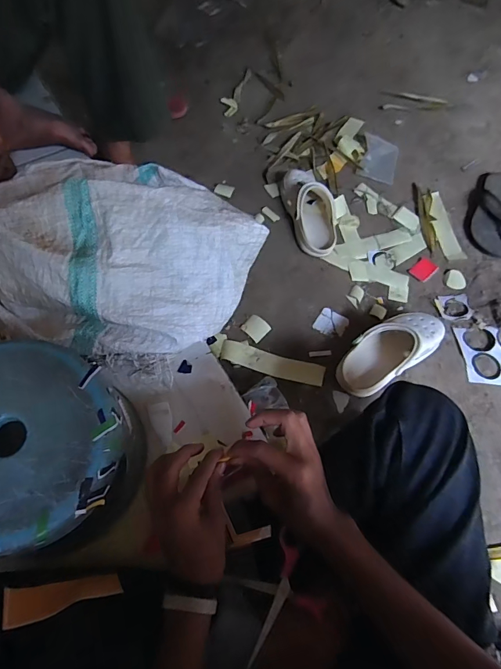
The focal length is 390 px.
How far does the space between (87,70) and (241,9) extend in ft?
2.935

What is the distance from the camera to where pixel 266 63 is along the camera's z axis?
1.215 meters

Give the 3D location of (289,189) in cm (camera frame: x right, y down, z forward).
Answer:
(8.8, -33.0, 94.3)

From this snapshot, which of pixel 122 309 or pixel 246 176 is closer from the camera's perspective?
pixel 122 309

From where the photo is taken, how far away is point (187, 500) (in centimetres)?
39.9

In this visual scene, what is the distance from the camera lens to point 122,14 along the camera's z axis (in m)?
0.605

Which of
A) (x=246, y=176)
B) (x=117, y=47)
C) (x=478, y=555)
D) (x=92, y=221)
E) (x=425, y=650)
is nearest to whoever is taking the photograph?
(x=425, y=650)

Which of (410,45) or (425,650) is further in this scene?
(410,45)

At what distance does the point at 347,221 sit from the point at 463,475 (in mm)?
672

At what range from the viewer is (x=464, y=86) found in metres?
1.299

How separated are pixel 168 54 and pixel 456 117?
83.6 centimetres

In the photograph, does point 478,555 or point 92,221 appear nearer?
point 478,555

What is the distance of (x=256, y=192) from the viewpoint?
0.983 meters

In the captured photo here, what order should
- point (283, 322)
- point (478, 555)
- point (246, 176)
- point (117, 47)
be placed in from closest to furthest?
point (478, 555) < point (117, 47) < point (283, 322) < point (246, 176)

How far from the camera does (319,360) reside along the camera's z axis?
0.757 metres

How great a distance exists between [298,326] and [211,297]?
0.862 feet

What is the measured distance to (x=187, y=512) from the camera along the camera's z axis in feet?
1.291

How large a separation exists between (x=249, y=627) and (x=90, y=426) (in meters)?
0.271

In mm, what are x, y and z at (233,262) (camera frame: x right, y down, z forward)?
(-27, -109, 622)

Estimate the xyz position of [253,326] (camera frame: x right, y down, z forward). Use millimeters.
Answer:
(6, -13, 790)

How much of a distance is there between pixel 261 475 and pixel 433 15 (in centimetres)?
157.8

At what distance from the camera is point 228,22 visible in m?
1.275

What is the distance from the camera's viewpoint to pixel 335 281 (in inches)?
34.82
